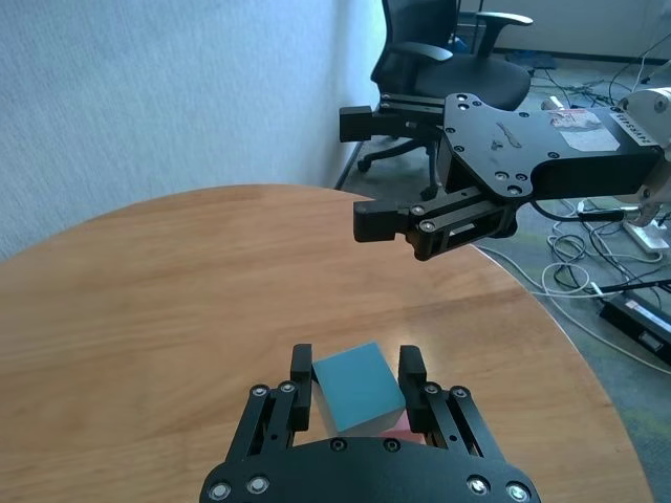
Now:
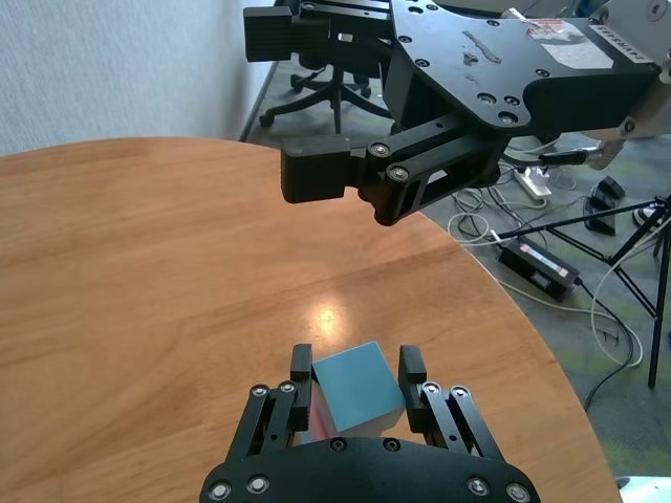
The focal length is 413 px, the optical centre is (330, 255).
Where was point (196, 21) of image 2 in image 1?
[308, 81]
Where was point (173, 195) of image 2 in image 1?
[278, 231]
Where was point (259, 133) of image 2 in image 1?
[356, 177]
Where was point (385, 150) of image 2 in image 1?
[421, 210]
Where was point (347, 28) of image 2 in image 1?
[412, 119]
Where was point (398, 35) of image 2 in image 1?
[445, 127]
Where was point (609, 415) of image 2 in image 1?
out of view
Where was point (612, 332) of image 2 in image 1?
out of view
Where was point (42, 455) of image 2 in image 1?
[173, 416]
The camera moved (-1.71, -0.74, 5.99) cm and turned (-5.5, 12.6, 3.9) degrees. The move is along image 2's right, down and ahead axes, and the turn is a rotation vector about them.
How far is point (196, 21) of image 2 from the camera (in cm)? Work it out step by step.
In image 1: (308, 81)
Lens distortion: small
Corrected for the turn = (308, 81) rotated by (5.5, -12.6, -3.9) degrees = (196, 29)
Disparity in y = 29 - 21 = 8 px, too small to triangulate
Depth by eye ≈ 104.9 cm
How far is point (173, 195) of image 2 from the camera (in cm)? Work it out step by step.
In image 1: (278, 231)
Lens distortion: small
Corrected for the turn = (278, 231) rotated by (5.5, -12.6, -3.9) degrees = (177, 195)
Disparity in x = 177 - 173 = 4 px, too small to triangulate
Depth by eye ≈ 36.2 cm
